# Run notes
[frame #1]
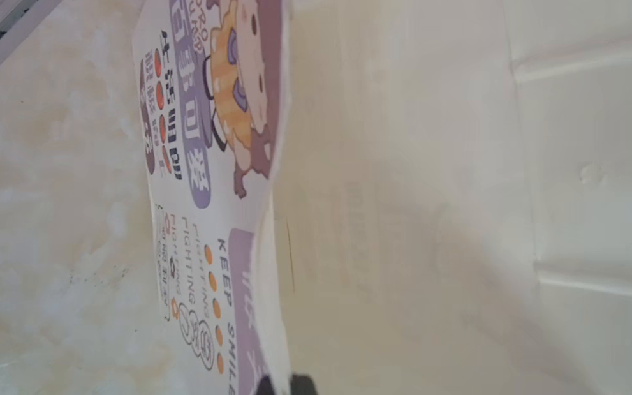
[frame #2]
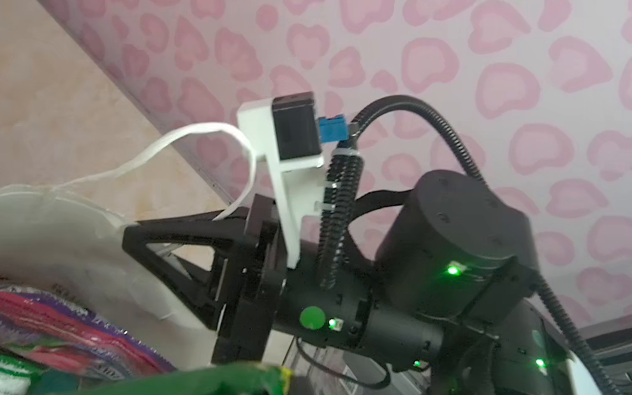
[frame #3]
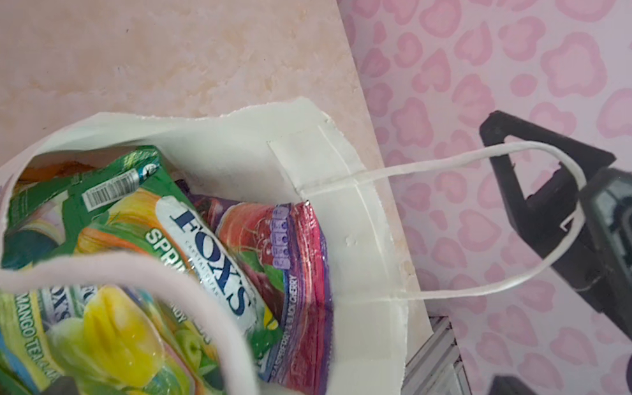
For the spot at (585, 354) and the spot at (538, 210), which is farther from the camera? the spot at (585, 354)
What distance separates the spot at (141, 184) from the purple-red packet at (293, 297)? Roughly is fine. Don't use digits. twelve centimetres
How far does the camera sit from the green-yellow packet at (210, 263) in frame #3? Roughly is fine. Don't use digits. twenty-seven centimetres
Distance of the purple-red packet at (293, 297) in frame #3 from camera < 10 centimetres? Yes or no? no
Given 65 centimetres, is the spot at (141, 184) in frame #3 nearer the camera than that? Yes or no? yes
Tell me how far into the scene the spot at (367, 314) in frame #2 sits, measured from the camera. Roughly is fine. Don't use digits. twenty-seven centimetres
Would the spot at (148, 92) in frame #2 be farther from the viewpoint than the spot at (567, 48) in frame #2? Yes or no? yes
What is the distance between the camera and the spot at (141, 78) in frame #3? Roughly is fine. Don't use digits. forty-five centimetres
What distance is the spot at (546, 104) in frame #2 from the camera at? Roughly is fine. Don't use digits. fifty-four centimetres
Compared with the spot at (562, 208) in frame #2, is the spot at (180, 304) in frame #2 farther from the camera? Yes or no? no
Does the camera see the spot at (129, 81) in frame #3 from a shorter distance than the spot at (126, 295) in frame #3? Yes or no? no
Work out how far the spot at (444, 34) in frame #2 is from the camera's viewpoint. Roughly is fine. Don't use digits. fifty-three centimetres
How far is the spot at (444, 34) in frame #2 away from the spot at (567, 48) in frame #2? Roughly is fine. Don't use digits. thirteen centimetres
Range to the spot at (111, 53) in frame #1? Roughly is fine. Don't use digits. thirty-three centimetres
